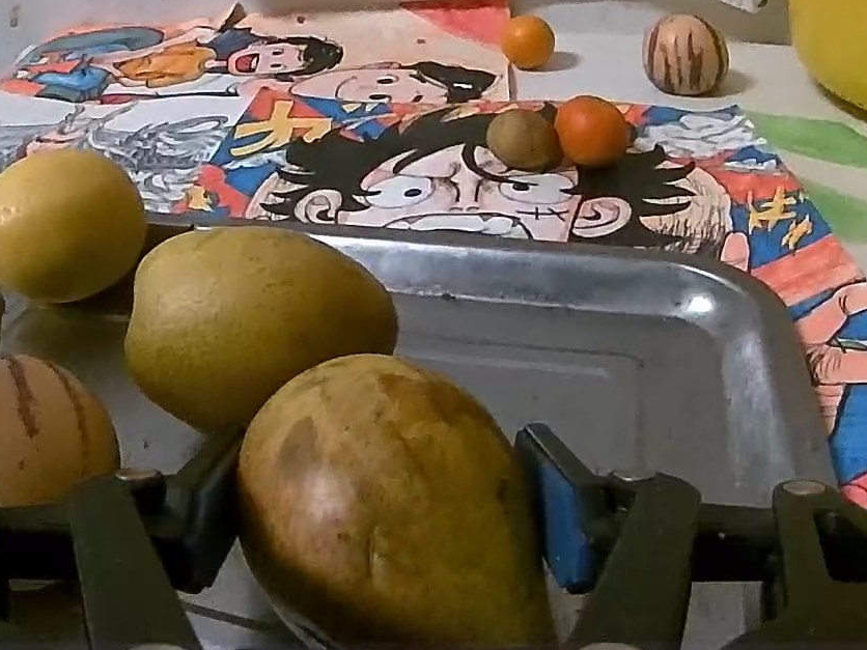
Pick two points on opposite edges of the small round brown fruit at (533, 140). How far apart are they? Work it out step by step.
True span ≈ 3.1 cm
Opposite edges: (487, 140), (559, 140)
Span in the image = 559 − 487 = 72 px
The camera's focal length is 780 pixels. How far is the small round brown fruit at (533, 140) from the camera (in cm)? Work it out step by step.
Depth = focal length × true span ÷ span in the image = 780 × 3.1 ÷ 72 = 33.6 cm
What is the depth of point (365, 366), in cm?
11.9
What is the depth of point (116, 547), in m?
0.074
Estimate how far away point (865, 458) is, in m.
0.158
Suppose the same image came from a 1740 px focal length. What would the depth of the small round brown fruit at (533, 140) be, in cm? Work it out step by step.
Depth = focal length × true span ÷ span in the image = 1740 × 3.1 ÷ 72 = 74.9 cm
